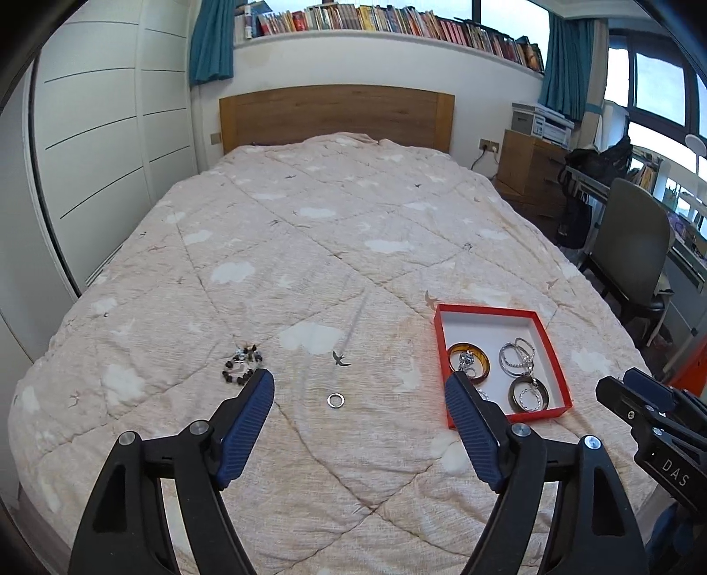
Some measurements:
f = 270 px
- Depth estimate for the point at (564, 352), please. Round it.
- The point at (564, 352) sits about 40 centimeters away.
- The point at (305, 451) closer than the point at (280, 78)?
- yes
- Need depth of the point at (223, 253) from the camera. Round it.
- 60 centimeters.
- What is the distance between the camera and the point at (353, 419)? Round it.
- It's about 32 centimeters away.
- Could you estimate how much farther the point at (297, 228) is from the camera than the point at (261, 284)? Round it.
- Approximately 19 centimeters.
